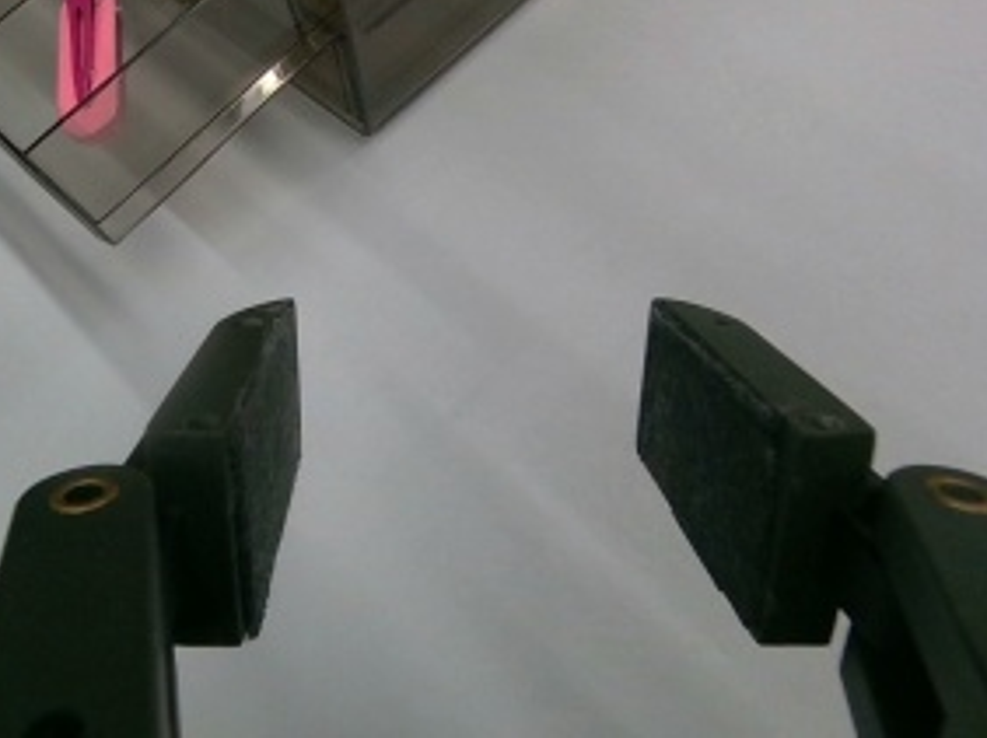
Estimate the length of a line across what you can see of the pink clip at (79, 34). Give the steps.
Actual size ≈ 1.3 cm
Edges: (59, 35), (115, 34)
Apparent size = √((115 − 59)² + (35 − 34)²) = 56 px
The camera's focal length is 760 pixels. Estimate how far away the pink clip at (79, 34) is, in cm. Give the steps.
Depth = focal length × actual size ÷ apparent size = 760 × 1.3 ÷ 56 = 17.6 cm
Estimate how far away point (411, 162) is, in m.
0.20
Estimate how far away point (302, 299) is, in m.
0.19
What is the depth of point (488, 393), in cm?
17.4
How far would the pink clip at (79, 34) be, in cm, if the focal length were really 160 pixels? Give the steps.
Depth = focal length × actual size ÷ apparent size = 160 × 1.3 ÷ 56 = 3.7 cm
